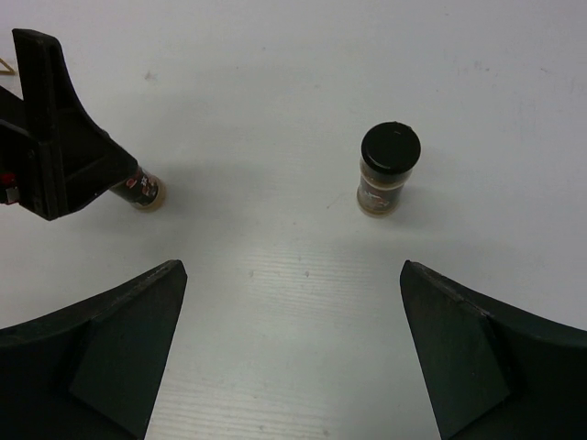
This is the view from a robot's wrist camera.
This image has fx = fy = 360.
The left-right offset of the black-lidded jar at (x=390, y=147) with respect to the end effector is 68 mm right.
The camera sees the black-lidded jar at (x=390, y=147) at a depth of 249 mm.
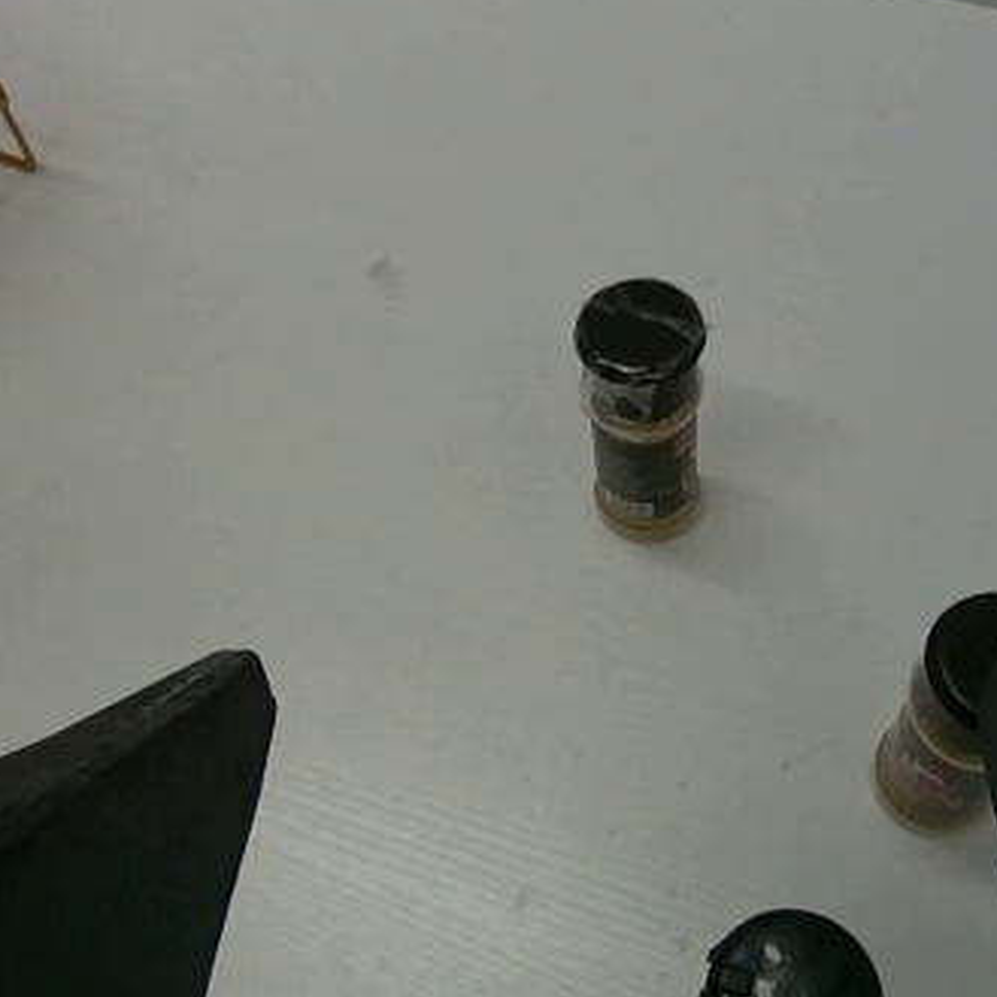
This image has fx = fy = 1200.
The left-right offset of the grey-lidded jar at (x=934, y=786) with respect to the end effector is 94 mm right.
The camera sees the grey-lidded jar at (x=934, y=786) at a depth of 354 mm.
